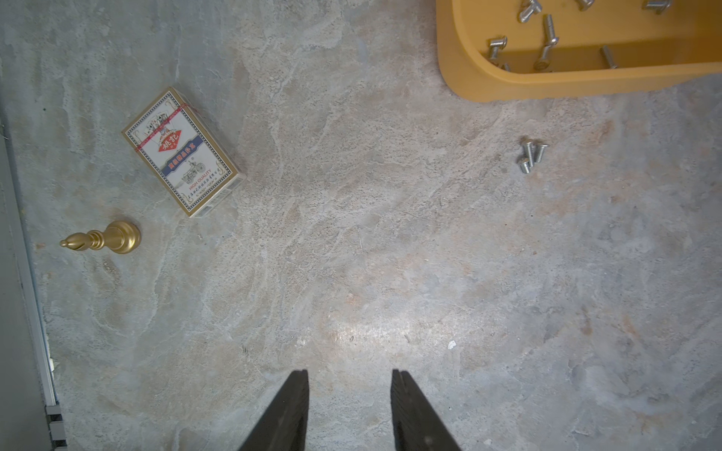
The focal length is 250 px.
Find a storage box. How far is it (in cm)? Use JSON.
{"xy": [166, 133], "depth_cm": 21.2}
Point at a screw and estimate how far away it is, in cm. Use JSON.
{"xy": [605, 47], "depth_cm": 21.7}
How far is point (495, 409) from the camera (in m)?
0.256
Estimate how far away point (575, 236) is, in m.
0.239
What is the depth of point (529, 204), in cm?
23.6
